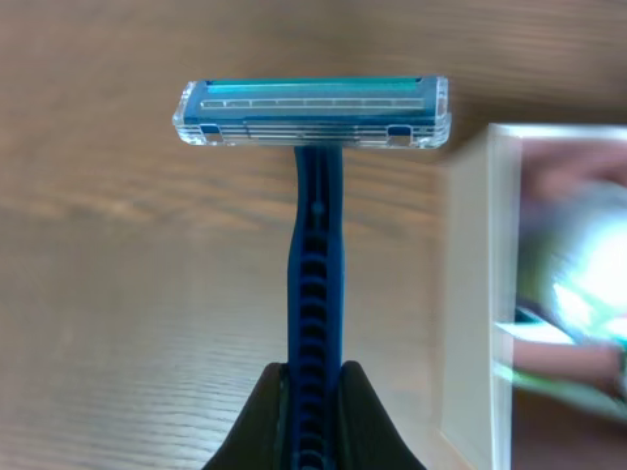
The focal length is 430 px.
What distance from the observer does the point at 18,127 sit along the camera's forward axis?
0.30 metres

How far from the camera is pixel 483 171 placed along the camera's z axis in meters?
0.24

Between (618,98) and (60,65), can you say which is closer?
(60,65)

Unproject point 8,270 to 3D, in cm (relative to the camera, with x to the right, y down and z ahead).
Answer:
(-21.5, 2.5, 29.1)

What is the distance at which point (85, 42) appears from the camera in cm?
30.6

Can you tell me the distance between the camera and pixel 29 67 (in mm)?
302

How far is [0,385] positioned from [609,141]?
40.7 centimetres

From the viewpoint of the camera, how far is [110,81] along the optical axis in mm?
305

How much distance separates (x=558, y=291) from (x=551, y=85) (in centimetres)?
18.8

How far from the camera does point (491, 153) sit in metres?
0.23

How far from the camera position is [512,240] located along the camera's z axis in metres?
0.23

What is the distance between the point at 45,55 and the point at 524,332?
0.40 m

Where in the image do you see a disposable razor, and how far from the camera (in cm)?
(312, 196), 8.1 cm

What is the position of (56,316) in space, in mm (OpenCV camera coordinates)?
(-180, 57, 291)

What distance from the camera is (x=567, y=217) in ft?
0.71

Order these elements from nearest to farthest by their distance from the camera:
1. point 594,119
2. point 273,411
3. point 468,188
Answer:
1. point 273,411
2. point 468,188
3. point 594,119

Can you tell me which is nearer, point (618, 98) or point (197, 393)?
point (197, 393)

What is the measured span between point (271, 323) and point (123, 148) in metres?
0.17
